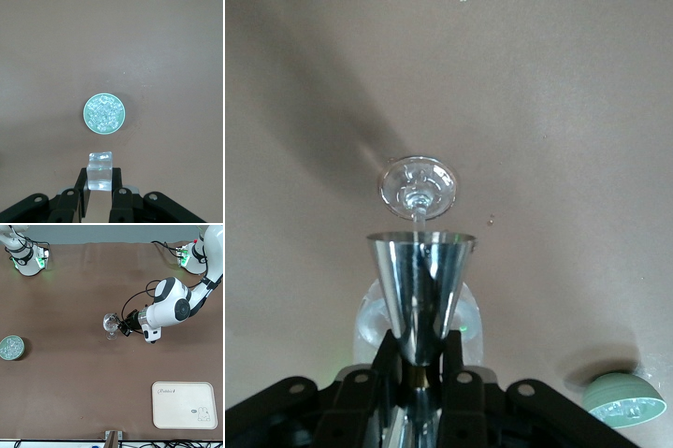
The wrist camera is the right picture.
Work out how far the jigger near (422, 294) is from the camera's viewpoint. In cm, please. 12.6
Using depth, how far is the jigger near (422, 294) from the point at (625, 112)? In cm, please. 24.5
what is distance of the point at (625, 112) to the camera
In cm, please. 28.6
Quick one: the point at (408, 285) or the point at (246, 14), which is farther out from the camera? point at (246, 14)
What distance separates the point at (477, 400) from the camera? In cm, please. 10.3
